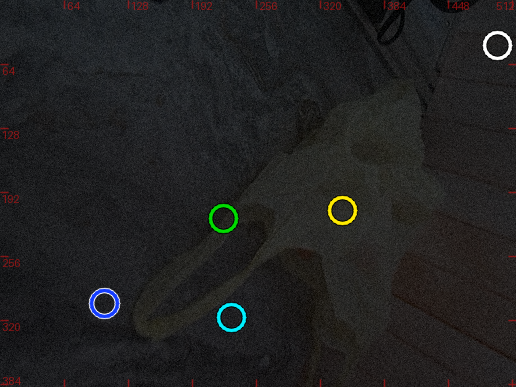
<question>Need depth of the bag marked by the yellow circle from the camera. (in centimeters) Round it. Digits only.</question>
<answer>38</answer>
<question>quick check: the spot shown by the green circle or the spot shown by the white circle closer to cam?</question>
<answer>spot shown by the green circle</answer>
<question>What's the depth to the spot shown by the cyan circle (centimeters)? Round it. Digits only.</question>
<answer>43</answer>
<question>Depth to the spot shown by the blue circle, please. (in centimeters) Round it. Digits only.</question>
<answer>33</answer>
